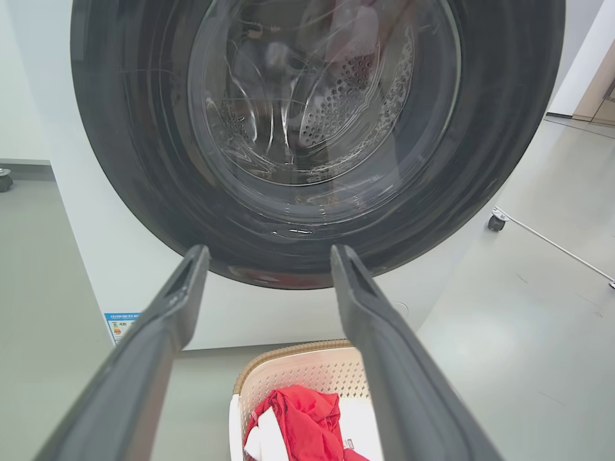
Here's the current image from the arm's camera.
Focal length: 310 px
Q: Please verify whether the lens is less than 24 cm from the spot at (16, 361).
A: No.
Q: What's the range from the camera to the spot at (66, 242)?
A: It's about 66.7 cm away.
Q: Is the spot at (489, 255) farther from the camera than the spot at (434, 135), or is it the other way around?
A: The spot at (489, 255) lies farther out.
